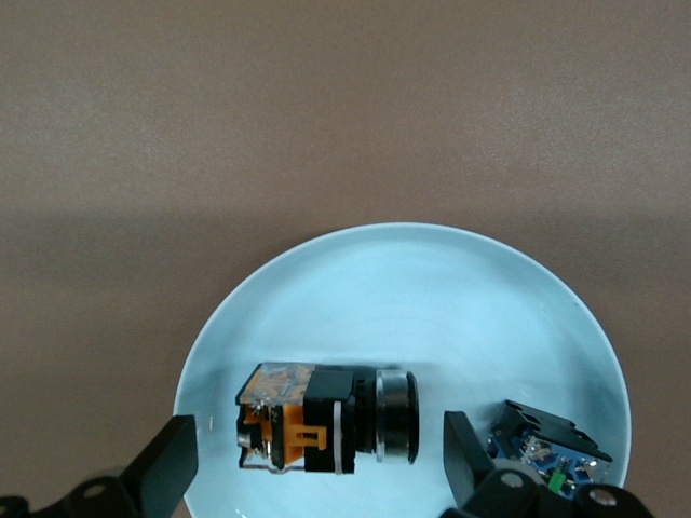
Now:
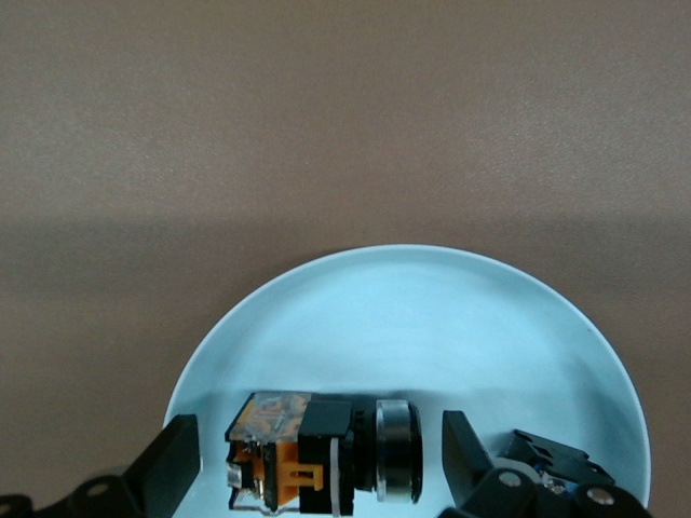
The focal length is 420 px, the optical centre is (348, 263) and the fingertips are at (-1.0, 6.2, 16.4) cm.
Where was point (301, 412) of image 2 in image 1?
[306, 380]
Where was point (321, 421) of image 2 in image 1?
[325, 388]
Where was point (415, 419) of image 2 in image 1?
[412, 386]
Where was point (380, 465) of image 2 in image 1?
[379, 428]
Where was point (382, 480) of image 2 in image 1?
[381, 442]
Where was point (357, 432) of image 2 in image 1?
[359, 397]
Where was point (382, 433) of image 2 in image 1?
[382, 399]
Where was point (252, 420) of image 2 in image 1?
[260, 386]
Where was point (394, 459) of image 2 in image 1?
[393, 423]
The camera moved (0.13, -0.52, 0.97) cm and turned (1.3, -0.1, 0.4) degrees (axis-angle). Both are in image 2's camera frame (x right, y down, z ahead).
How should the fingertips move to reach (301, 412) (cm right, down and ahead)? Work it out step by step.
Same point in image 1: (306, 380)
Lens distortion: small, but the shift is too small to rely on once the turn is undone
Depth ≈ 15.7 cm
Right of the camera = (x - centre x) · depth / focal length = (301 - 348) · 15.7 / 420 = -1.8 cm
Down from the camera = (y - centre y) · depth / focal length = (412 - 263) · 15.7 / 420 = 5.6 cm
Offset = (right, down, depth) - fingertips = (-1.8, 5.6, 15.7) - (-1.0, 6.2, 16.4) = (-0.8, -0.6, -0.7) cm
Between the fingers? yes
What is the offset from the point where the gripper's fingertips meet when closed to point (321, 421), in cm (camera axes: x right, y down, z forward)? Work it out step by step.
Same point in image 1: (325, 388)
Lens distortion: small
With the camera's turn undone = (325, 388) rotated by (-1.3, 0.1, -0.4) degrees = (326, 399)
Shift in y = 399 - 421 = -22 px
Pixels from centre = 399 - 263 = 136 px
Depth = (focal length · move down - pixels from centre · move ahead) / shift = (420 · (-0.52) - 136 · 0.97) / (-22) = (-218.4 - 131.92) / (-22) = -350.32 / (-22) = 15.9 cm
Right of the camera = (x - centre x) · depth / focal length = (321 - 348) · 15.9 / 420 = -1.0 cm
Down from the camera = (y - centre y) · depth / focal length = (421 - 263) · 15.9 / 420 = 6.0 cm
Offset = (right, down, depth) - fingertips = (-1.0, 6.0, 15.9) - (-1.0, 6.2, 16.4) = (0.0, -0.2, -0.5) cm
Between the fingers? yes
